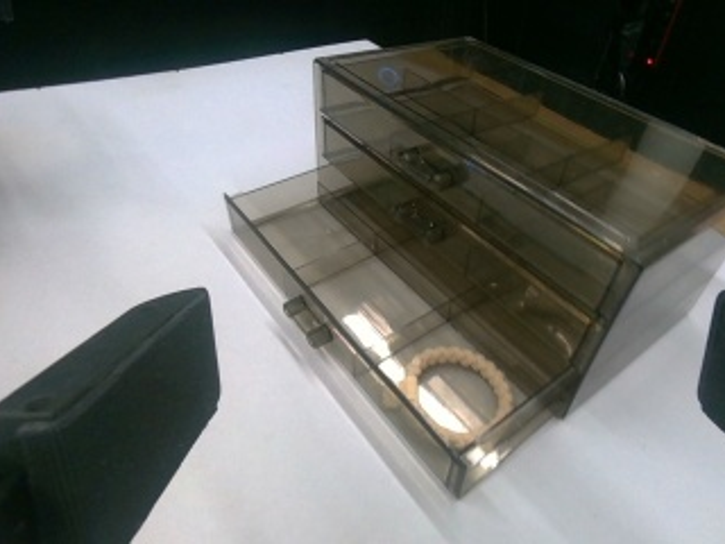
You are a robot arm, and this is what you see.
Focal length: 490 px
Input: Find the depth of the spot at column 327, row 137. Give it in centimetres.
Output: 33 centimetres
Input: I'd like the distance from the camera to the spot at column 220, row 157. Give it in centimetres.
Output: 42 centimetres
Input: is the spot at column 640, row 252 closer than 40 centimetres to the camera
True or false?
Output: true
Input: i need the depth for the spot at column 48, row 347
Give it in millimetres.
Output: 267 millimetres
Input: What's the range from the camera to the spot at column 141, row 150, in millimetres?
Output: 425 millimetres
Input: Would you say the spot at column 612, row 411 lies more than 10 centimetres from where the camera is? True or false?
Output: true
